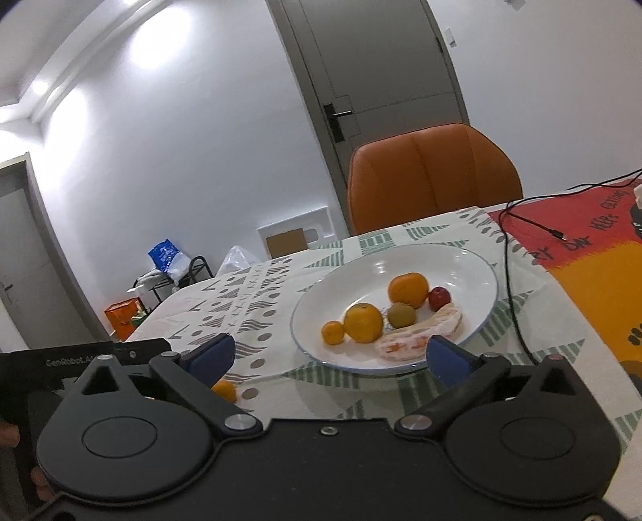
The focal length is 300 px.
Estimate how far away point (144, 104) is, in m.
1.545
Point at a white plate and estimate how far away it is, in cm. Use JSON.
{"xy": [462, 272], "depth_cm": 29.6}
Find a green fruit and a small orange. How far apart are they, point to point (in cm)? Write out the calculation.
Green fruit: pixel (402, 315), depth ≈ 27.3 cm
Small orange: pixel (409, 288), depth ≈ 28.9 cm
Difference across the image ≈ 2.7 cm
Depth difference = 28.9 - 27.3 = 1.6 cm
Total distance = √(difference across the image² + depth difference²) = √(2.7² + 1.6²) = 3.1 cm
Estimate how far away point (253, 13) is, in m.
1.289
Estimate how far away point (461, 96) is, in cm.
142.2
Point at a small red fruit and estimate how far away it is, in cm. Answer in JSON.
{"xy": [437, 297], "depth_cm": 28.3}
